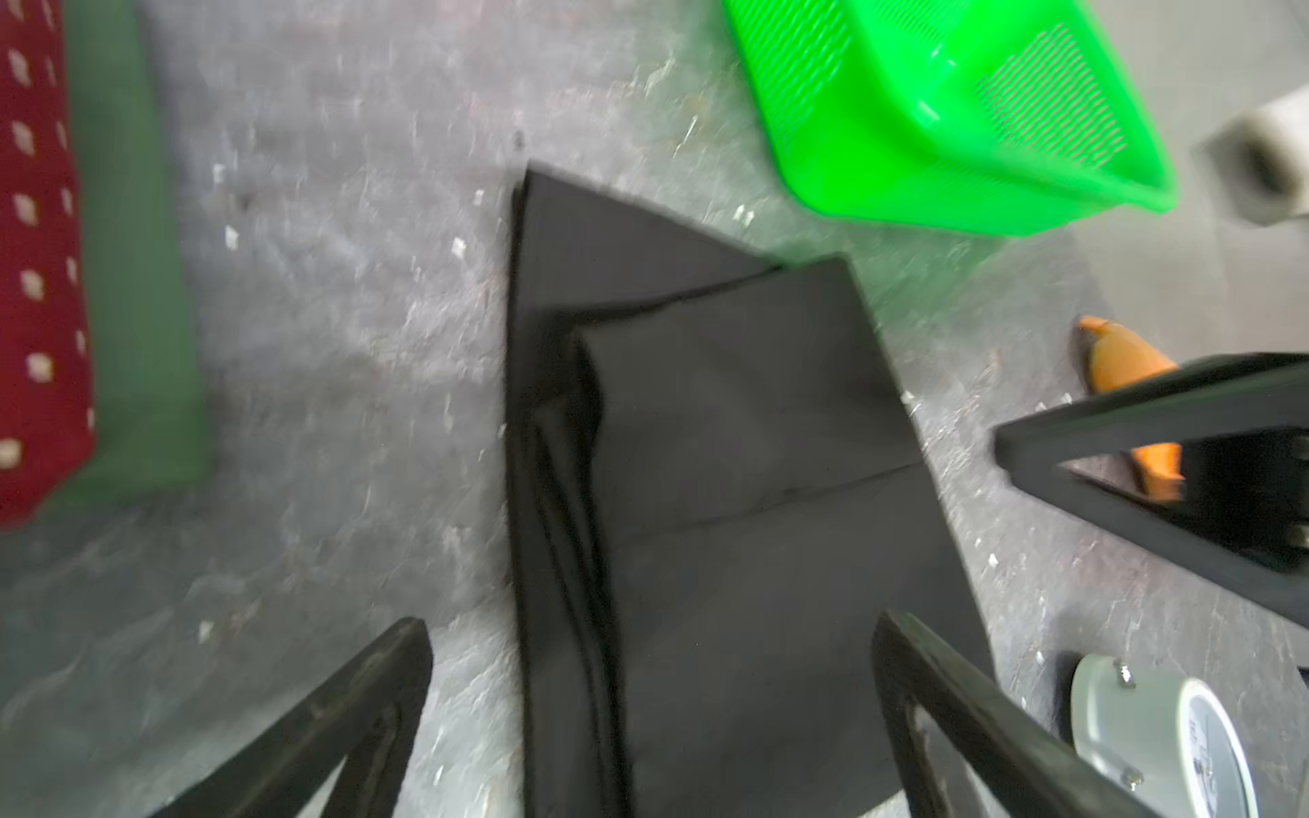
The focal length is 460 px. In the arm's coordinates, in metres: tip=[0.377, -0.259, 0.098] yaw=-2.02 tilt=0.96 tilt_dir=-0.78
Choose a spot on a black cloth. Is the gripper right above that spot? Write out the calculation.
Black cloth: pixel (725, 512)
Going straight down, the gripper lands at: (559, 633)
Offset right in the picture ≈ 0.060 m
Offset up in the picture ≈ 0.040 m
Picture right, in the arm's axes = (cos(yaw), sin(yaw)) = (cos(-2.02), sin(-2.02)) = (-0.434, -0.901)
Picture up, in the arm's axes = (-sin(yaw), cos(yaw)) = (0.901, -0.434)
Move = offset right × picture right + offset up × picture up = 0.060 × (-0.434, -0.901) + 0.040 × (0.901, -0.434) = (0.010, -0.071) m
Goal = tip + move = (0.377, -0.259) + (0.010, -0.071) = (0.387, -0.330) m
Length of the move = √(0.010² + (-0.071)²) = 0.072 m
Lined up (within 0.02 m)? 0.072 ≥ 0.02, so no
